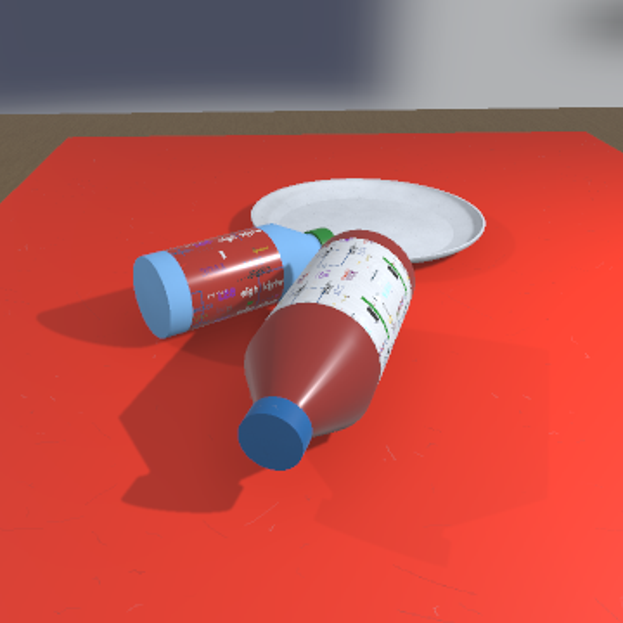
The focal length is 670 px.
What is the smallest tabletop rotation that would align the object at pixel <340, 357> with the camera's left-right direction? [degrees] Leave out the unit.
73
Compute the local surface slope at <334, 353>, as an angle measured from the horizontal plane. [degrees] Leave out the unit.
45
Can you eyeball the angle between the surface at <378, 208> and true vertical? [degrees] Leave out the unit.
90
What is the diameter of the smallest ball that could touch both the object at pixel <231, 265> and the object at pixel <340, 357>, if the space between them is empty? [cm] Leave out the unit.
1.1
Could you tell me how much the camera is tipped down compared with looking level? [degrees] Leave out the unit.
28
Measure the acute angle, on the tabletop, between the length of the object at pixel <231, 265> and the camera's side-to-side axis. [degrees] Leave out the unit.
38
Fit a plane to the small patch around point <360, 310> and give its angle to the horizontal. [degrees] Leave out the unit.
35
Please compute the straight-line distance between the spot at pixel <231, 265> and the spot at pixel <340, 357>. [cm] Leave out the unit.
13.6
